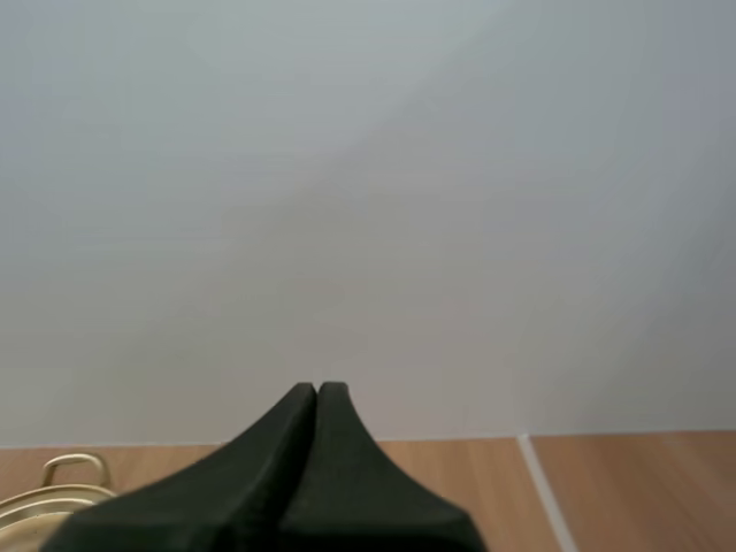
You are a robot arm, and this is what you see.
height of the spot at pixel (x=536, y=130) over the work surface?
about 31.4 centimetres

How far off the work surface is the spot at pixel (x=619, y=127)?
about 31.4 centimetres

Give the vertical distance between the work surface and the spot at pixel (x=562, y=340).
about 11.6 centimetres

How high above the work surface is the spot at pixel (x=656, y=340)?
about 11.2 centimetres

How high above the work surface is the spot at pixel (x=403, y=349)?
about 11.2 centimetres

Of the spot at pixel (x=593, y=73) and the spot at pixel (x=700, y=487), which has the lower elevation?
the spot at pixel (x=700, y=487)

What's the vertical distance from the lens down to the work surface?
about 36.3 centimetres

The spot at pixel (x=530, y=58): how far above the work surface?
about 36.5 centimetres

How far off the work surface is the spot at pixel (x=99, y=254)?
about 22.4 centimetres

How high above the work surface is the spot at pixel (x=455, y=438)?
about 0.0 centimetres

